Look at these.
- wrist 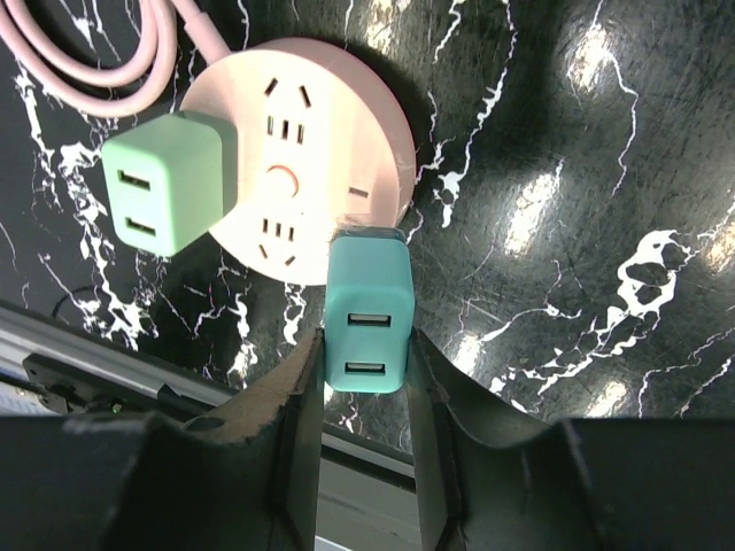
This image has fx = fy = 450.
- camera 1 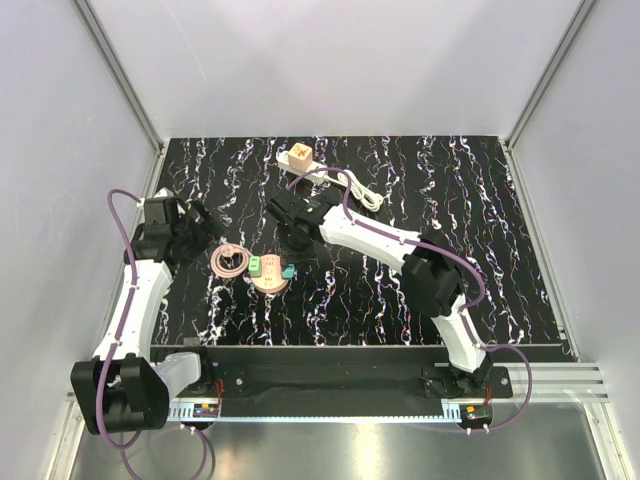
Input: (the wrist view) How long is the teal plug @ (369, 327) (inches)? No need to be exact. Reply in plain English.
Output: Estimated 2 inches.
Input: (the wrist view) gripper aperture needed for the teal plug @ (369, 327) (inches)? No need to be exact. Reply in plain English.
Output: Around 1 inch, I'd say.
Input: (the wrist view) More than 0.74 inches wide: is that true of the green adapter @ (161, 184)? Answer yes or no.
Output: yes
